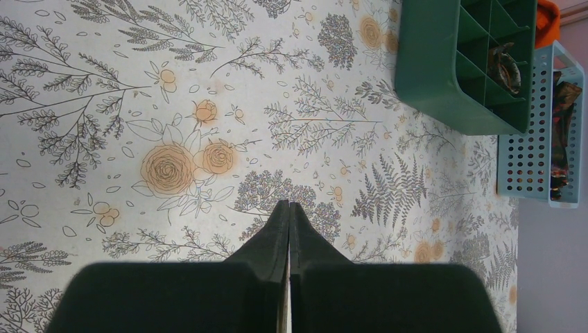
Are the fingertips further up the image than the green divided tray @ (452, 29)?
no
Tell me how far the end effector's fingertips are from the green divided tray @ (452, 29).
approx 30.2 cm
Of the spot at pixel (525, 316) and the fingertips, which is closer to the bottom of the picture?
the spot at pixel (525, 316)
